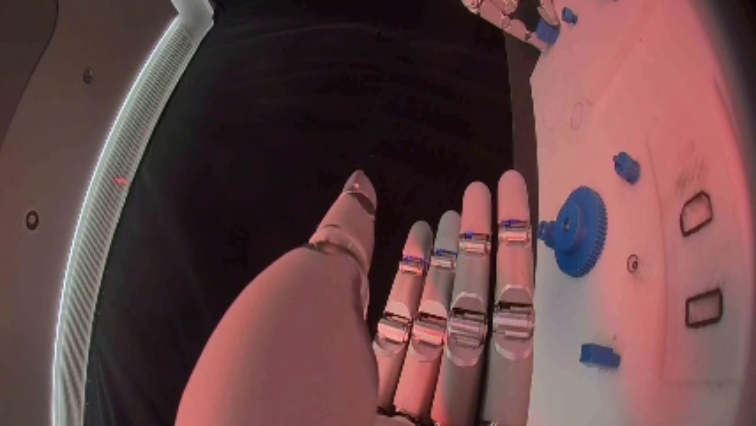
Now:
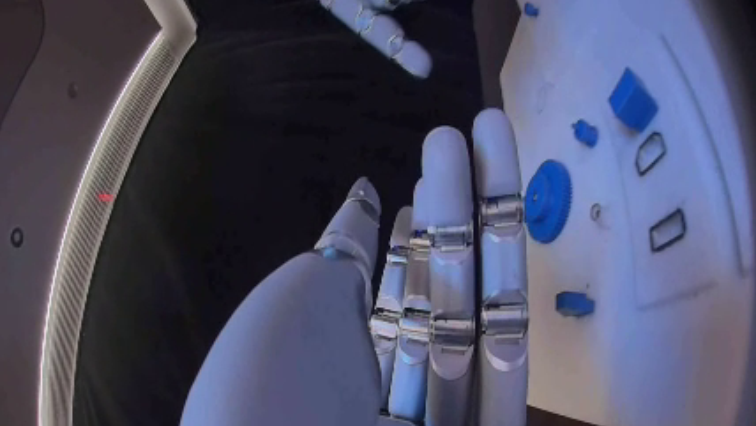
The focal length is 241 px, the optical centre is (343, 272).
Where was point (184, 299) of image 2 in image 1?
[197, 287]
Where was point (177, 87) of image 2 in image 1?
[194, 72]
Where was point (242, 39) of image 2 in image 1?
[261, 26]
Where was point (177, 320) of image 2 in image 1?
[189, 308]
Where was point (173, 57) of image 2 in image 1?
[191, 41]
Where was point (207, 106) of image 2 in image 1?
[224, 93]
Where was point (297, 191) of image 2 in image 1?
[314, 185]
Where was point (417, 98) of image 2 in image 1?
[441, 95]
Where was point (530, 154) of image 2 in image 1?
[563, 175]
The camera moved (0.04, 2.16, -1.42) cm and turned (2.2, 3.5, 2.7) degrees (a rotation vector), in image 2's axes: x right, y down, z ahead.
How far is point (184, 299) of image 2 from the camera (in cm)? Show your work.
Match in image 1: (197, 287)
Lens distortion: too large to triangulate
Depth ~ 76.7 cm
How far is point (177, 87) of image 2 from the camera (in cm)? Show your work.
Match in image 1: (194, 72)
Lens distortion: too large to triangulate
Depth ~ 101.5 cm
